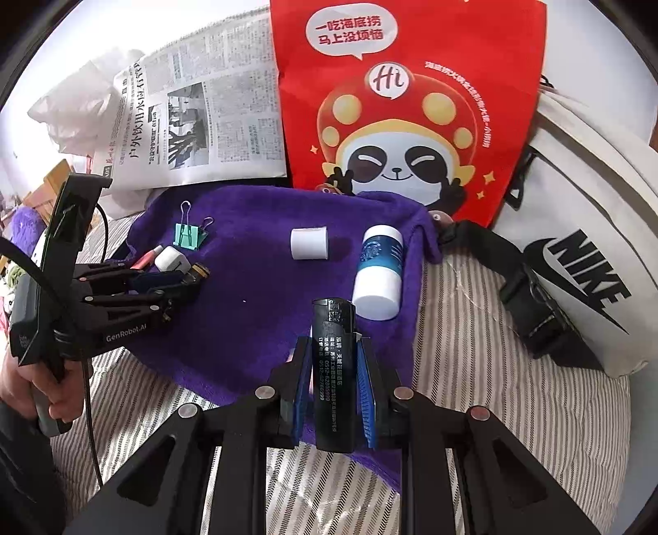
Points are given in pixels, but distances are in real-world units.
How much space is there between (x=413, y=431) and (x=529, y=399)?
0.18 metres

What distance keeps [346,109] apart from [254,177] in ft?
0.42

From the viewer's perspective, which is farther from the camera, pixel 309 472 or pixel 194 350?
pixel 194 350

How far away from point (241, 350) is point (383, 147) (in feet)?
0.69

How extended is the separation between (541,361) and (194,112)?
444mm

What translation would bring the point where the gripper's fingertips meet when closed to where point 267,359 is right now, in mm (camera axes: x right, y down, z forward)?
(-52, 24, 50)

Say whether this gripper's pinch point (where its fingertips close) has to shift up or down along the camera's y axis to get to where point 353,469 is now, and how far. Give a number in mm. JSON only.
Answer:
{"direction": "down", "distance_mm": 89}

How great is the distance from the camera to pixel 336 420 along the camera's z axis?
3.91 inches

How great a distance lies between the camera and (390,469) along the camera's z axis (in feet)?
0.36

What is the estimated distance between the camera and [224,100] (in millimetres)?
199

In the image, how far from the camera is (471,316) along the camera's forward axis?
201 mm

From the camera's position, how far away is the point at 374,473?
0.427ft

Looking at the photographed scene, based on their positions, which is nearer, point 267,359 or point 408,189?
point 267,359

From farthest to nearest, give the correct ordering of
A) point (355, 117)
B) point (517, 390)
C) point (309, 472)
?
point (355, 117), point (517, 390), point (309, 472)

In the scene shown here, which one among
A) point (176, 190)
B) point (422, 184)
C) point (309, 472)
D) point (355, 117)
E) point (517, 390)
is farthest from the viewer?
point (176, 190)

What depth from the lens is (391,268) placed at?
186 mm

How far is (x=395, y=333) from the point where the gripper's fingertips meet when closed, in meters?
0.06

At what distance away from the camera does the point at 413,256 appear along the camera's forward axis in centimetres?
19.8

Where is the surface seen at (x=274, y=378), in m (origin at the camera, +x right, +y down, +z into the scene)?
(-0.022, 0.037, 0.087)

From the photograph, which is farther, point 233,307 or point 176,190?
point 176,190

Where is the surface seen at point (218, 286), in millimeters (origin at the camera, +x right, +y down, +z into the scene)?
(-109, 7, 222)

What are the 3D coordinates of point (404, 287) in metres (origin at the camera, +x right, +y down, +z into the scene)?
(0.053, 0.006, 0.185)

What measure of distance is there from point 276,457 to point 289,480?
0.02m

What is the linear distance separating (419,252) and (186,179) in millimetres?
274

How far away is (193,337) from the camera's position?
19.1 centimetres

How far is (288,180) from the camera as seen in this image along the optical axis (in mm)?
268

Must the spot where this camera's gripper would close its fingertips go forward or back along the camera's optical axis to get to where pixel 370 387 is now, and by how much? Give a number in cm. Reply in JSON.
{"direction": "back", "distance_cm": 4.6}
